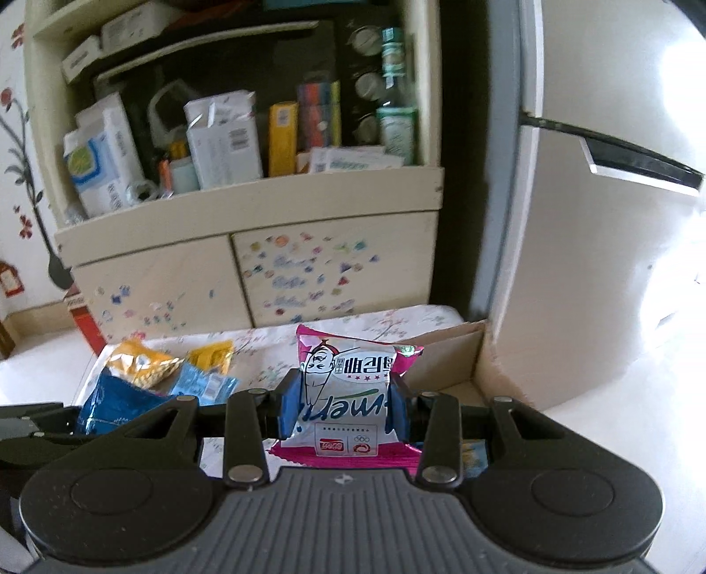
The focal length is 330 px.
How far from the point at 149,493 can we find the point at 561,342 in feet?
1.881

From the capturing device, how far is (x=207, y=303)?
1.408 feet

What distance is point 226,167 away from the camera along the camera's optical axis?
338mm

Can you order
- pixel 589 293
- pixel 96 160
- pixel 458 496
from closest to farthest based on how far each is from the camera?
1. pixel 458 496
2. pixel 96 160
3. pixel 589 293

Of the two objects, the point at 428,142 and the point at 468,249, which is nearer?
the point at 428,142

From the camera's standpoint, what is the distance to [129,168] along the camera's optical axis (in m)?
0.340

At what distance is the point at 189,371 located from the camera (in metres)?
0.351

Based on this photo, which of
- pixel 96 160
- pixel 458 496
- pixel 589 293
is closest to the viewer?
pixel 458 496

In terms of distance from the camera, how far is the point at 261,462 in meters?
0.060

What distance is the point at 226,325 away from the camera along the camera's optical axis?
1.491ft

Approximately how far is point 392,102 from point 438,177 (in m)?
0.118

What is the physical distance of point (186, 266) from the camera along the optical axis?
392mm

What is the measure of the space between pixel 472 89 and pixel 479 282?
29.5 cm

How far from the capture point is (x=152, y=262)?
37.8 cm

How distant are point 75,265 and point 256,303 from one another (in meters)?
0.286

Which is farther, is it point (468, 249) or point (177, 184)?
point (468, 249)

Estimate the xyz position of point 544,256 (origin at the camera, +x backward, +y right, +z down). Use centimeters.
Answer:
(-35.1, 25.0, -5.7)

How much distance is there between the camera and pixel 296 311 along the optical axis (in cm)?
46.1

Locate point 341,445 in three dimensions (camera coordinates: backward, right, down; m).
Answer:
(-0.125, -0.001, 0.059)

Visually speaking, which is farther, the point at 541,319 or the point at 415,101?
the point at 541,319

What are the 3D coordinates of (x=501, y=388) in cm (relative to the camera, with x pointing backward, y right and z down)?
(-29.2, 15.6, 8.6)

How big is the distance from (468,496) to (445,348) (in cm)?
25.8

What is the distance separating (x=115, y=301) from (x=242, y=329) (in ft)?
0.670
